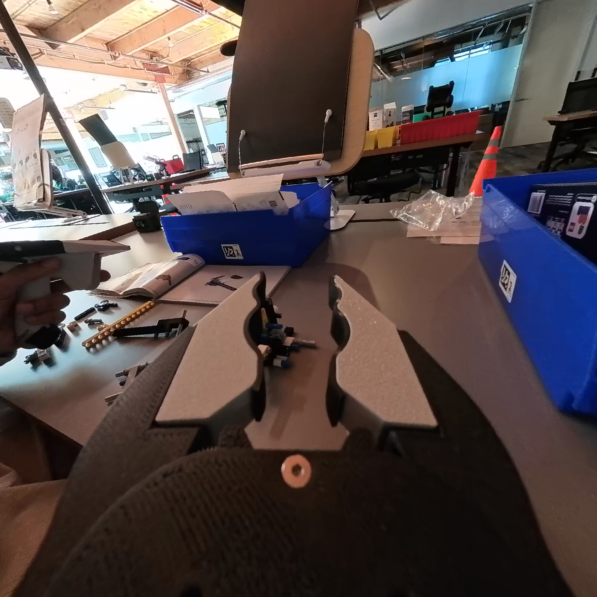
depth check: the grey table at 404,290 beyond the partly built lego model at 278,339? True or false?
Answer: True
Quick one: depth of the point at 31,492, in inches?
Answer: Around 7.1 inches.
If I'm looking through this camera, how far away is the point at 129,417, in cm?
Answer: Looks like 6.3 centimeters.
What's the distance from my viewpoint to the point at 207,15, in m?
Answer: It's about 4.261 meters away.
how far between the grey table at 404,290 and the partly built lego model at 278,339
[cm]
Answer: About 18.2 centimeters, straight-line.
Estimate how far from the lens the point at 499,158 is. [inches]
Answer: Roughly 185.9 inches from the viewpoint.
